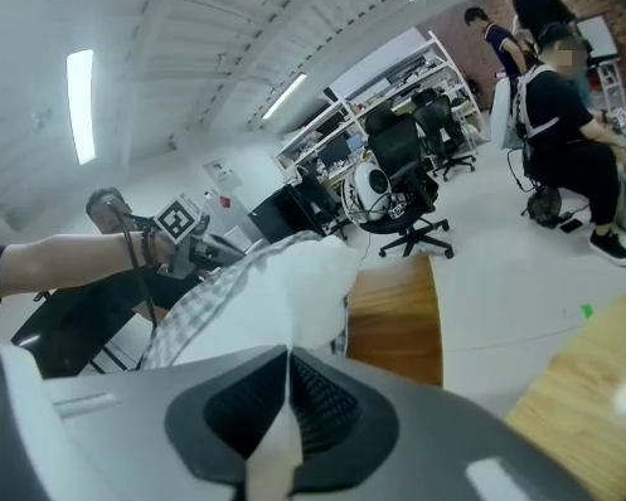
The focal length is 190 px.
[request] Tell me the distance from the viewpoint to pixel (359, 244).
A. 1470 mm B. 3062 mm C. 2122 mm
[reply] C
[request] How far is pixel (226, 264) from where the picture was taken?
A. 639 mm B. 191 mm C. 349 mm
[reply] C
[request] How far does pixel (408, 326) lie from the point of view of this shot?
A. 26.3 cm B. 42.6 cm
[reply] A
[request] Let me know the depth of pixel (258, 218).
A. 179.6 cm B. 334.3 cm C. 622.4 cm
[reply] A
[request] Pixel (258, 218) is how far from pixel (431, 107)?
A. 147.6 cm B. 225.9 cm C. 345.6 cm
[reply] B
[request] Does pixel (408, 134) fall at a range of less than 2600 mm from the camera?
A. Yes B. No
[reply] A
